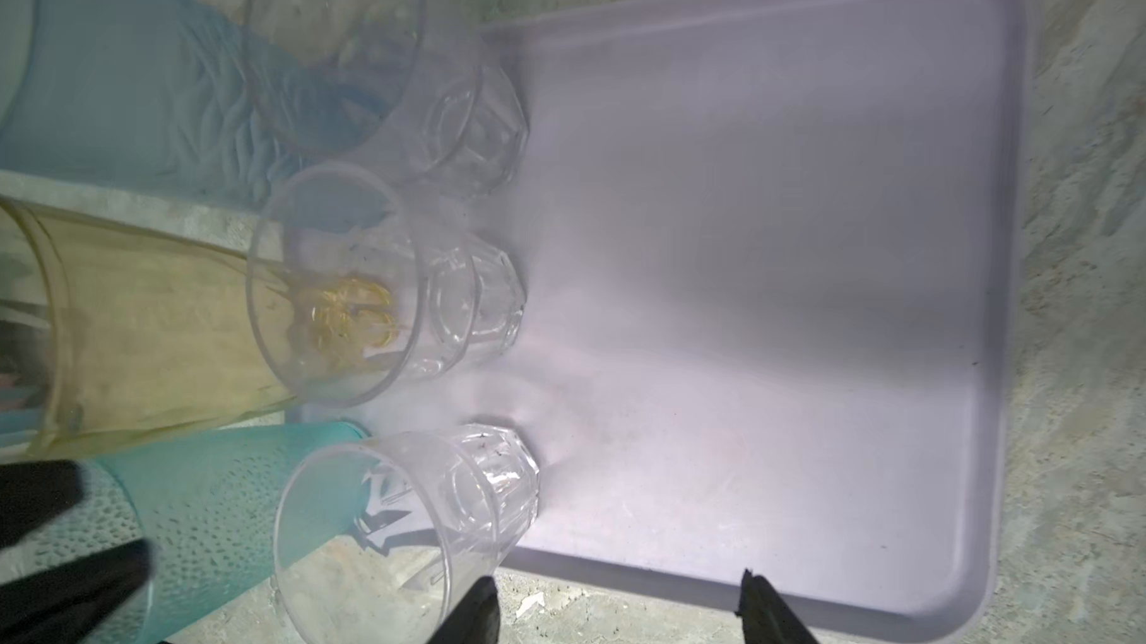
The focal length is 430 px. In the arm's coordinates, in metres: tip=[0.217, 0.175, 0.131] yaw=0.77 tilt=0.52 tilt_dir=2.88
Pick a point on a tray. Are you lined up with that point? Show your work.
Tray: pixel (754, 216)
Spot straight below the gripper: (681, 458)
Gap right in the image: about 0.034 m
Gap up in the image: about 0.109 m
Image right, in the arm's axes = (cos(yaw), sin(yaw)) = (cos(0.77), sin(0.77)) = (0.718, 0.696)
Image up, in the arm's axes = (-sin(yaw), cos(yaw)) = (-0.696, 0.718)
Move = gap right * image right + gap up * image up = 0.034 * (0.718, 0.696) + 0.109 * (-0.696, 0.718) = (-0.051, 0.102) m
Goal = tip + move = (0.217, 0.175) + (-0.051, 0.102) = (0.166, 0.277) m
Length of the move = sqrt((-0.051)^2 + 0.102^2) = 0.114 m
Lined up (within 0.02 m)? 0.114 >= 0.02, so no
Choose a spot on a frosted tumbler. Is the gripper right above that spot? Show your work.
Frosted tumbler: pixel (190, 492)
Spot straight below the gripper: (681, 458)
Gap right in the image: about -0.175 m
Gap up in the image: about 0.001 m
Image right, in the arm's axes = (cos(yaw), sin(yaw)) = (cos(0.77), sin(0.77)) = (0.718, 0.696)
Image up, in the arm's axes = (-sin(yaw), cos(yaw)) = (-0.696, 0.718)
Move = gap right * image right + gap up * image up = -0.175 * (0.718, 0.696) + 0.001 * (-0.696, 0.718) = (-0.126, -0.121) m
Goal = tip + move = (0.217, 0.175) + (-0.126, -0.121) = (0.091, 0.054) m
Length of the move = sqrt((-0.126)^2 + (-0.121)^2) = 0.175 m
Lined up (within 0.02 m)? 0.175 >= 0.02, so no
